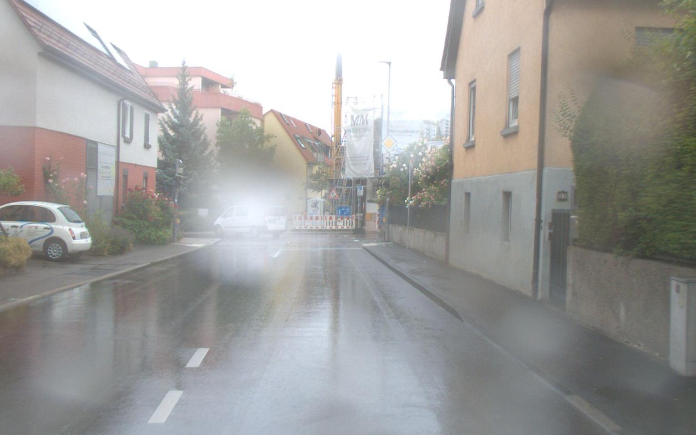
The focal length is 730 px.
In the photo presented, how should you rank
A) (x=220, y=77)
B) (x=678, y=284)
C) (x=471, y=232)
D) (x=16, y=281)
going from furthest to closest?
(x=220, y=77), (x=471, y=232), (x=16, y=281), (x=678, y=284)

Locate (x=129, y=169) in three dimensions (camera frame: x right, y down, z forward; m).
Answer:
(-9.83, -2.05, 33.06)

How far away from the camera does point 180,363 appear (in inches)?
291

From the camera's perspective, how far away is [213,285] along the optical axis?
53.9 meters

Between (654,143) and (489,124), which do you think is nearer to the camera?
(654,143)

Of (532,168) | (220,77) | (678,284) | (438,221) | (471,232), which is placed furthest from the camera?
(220,77)

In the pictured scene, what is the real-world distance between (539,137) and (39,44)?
16475mm

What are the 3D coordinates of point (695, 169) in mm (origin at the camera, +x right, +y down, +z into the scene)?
(3159, -412, 6705)

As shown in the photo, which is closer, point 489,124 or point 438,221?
point 489,124

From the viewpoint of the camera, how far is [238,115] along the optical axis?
66.8 metres

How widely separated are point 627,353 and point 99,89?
24700mm

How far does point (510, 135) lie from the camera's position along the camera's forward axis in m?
14.1

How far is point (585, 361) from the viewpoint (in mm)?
7488

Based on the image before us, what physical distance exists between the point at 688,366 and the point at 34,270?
14696 mm

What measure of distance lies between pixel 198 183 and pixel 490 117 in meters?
40.2

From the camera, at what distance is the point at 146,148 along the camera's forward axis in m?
35.6

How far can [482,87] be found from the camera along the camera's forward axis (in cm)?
1654

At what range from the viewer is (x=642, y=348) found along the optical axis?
789 centimetres

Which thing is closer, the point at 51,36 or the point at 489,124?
the point at 489,124

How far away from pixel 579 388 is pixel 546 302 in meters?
5.20

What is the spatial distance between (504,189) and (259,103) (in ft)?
192

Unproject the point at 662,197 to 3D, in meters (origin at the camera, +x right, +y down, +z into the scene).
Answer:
(3.18, -0.19, 7.45)

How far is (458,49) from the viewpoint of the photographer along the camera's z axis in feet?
63.2
